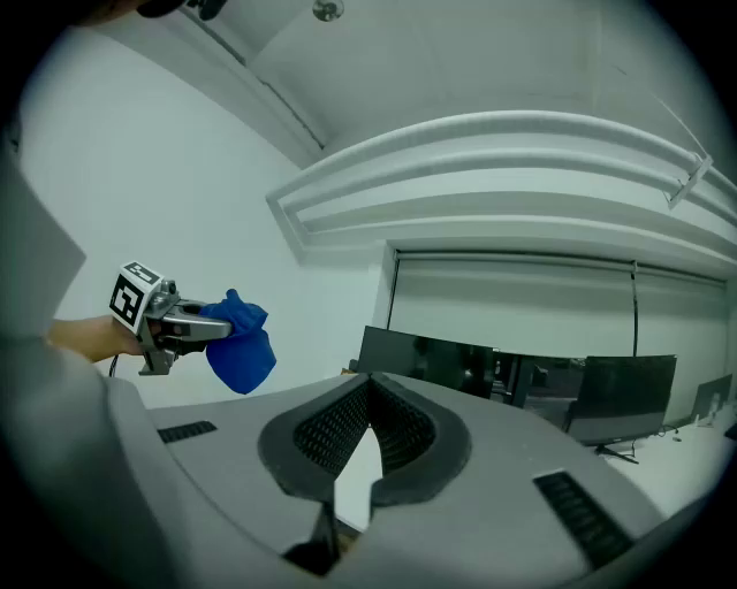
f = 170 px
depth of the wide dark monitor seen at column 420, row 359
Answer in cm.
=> 73.9
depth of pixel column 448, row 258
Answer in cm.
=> 115.8
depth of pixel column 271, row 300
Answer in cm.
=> 136.1
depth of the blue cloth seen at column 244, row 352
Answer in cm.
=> 22.0
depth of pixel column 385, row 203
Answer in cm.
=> 112.9
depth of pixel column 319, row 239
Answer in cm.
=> 159.7
